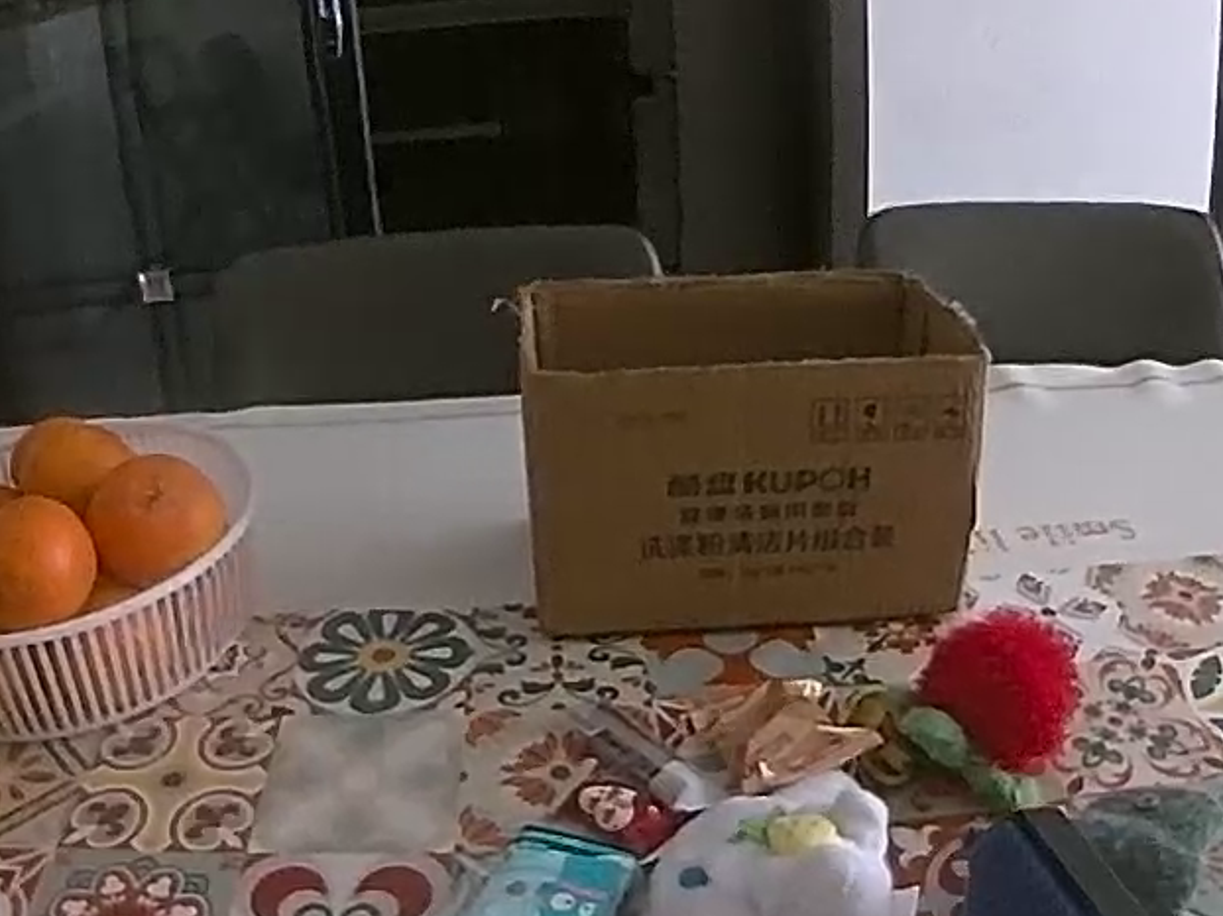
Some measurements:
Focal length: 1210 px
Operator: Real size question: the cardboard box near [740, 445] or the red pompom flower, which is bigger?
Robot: cardboard box
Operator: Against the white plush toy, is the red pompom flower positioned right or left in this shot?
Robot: right
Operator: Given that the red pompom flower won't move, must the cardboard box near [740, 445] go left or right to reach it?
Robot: right
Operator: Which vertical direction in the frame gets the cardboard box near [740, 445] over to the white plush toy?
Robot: down
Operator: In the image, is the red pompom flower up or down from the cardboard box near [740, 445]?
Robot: down
